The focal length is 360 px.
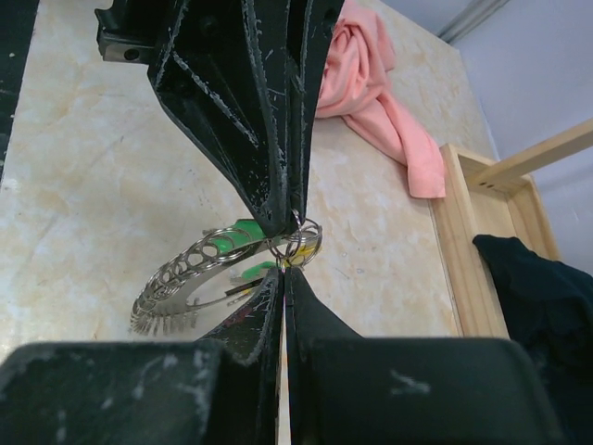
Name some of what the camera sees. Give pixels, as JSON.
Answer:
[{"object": "keyring", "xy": [301, 241]}]

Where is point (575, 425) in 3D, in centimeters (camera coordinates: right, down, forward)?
(28.8, 20.7, 37.1)

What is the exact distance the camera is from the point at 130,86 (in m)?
0.312

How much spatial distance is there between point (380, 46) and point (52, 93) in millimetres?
353

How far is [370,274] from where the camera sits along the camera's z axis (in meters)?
0.393

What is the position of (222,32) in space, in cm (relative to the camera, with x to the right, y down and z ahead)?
(-2.7, -7.0, 13.1)

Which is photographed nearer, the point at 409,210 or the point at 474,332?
the point at 474,332

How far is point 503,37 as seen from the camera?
27.49 inches

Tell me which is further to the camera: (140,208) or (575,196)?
(575,196)

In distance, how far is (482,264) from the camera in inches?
16.76

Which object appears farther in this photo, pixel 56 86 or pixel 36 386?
pixel 56 86

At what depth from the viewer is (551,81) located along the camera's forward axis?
620 millimetres

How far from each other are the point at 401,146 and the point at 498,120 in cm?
35.4

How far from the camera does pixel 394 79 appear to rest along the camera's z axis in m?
0.571

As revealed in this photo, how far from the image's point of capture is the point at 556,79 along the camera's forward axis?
61.5 centimetres

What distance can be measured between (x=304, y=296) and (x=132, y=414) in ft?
0.266

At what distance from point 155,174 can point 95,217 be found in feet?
0.192

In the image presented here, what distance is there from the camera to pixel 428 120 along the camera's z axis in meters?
0.588
